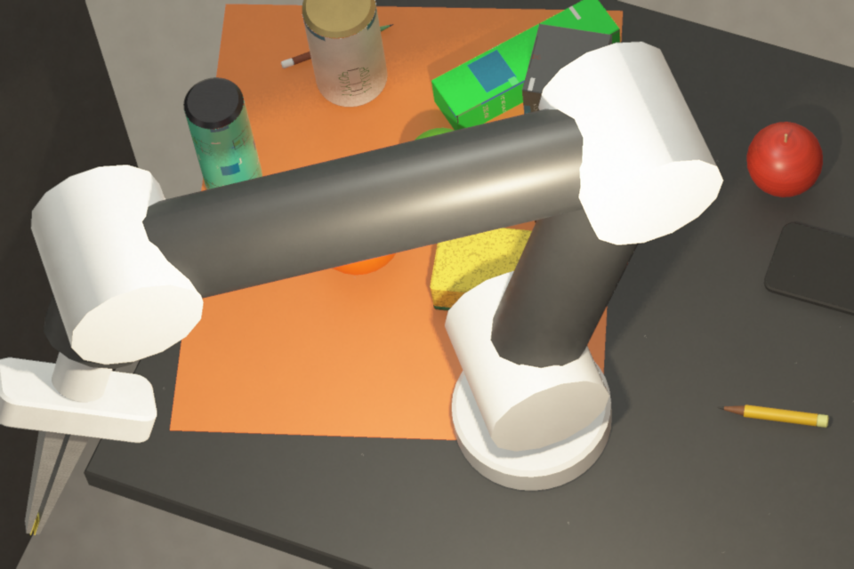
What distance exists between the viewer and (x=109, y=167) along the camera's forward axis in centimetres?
223.2

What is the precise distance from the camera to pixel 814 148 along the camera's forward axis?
8.501ft

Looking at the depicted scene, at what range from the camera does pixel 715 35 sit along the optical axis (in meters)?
2.719

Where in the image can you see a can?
(221, 132)

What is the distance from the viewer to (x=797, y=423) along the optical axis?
8.255 ft

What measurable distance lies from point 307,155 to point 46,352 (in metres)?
0.782

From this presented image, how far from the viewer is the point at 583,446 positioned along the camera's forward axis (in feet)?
8.160

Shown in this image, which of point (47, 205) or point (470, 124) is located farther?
point (470, 124)

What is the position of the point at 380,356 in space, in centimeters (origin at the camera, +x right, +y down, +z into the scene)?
(-4.1, 6.3, 258.4)

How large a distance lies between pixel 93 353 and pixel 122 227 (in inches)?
4.01

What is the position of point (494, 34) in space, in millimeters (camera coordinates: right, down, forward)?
(62, -232, 2738)

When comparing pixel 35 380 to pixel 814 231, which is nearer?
pixel 35 380

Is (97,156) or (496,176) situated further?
(97,156)

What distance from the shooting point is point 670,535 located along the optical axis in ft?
8.138

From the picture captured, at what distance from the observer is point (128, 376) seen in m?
2.341

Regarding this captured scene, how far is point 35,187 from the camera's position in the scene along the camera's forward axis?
3.197m

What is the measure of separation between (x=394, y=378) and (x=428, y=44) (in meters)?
0.348

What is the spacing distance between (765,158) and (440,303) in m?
0.312
